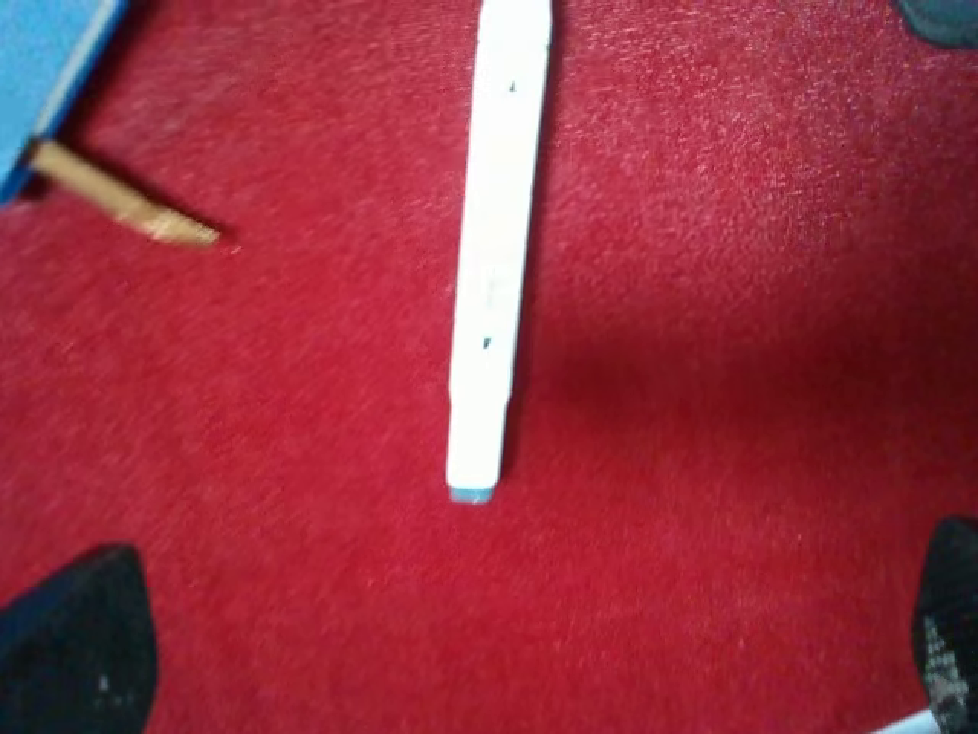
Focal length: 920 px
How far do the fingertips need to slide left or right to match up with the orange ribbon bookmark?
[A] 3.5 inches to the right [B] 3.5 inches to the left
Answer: B
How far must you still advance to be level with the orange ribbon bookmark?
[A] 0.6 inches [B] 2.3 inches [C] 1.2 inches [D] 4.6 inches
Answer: D
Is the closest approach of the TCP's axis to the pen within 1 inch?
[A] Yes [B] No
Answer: A
